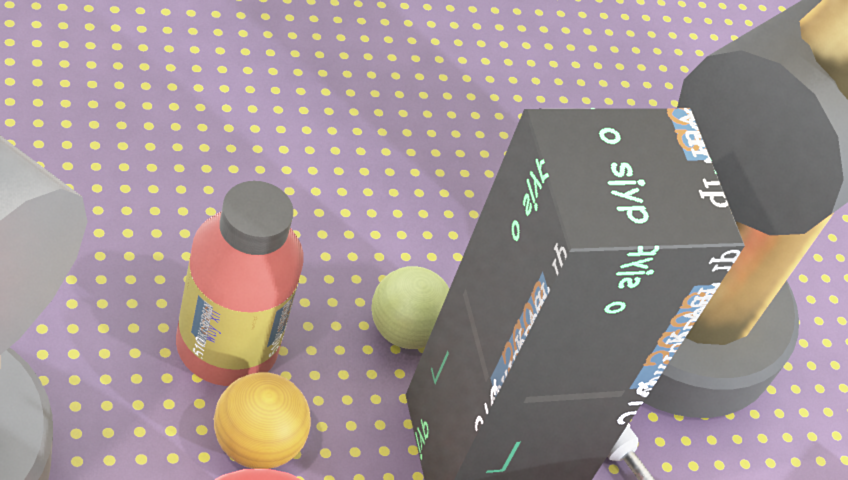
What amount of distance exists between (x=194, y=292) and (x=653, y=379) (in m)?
0.20

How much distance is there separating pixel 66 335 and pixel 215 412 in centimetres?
8.8

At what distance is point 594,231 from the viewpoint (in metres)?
0.54

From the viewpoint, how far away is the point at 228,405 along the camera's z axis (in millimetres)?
662

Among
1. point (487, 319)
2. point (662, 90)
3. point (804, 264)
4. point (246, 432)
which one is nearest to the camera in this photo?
point (487, 319)

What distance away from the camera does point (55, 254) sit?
52.4cm

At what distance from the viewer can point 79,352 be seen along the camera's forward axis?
0.70 m

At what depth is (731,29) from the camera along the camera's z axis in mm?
942

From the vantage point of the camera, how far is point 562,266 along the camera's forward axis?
536 mm

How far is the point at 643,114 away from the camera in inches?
22.75

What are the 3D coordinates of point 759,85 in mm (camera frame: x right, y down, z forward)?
(135, -62, 612)

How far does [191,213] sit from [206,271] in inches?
4.58

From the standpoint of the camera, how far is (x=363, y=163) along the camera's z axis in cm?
80.9

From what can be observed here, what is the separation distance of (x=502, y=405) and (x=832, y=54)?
190mm

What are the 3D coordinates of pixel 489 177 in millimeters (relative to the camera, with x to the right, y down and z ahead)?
(35, -34, 823)

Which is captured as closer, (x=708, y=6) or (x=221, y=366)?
(x=221, y=366)

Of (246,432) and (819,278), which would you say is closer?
(246,432)
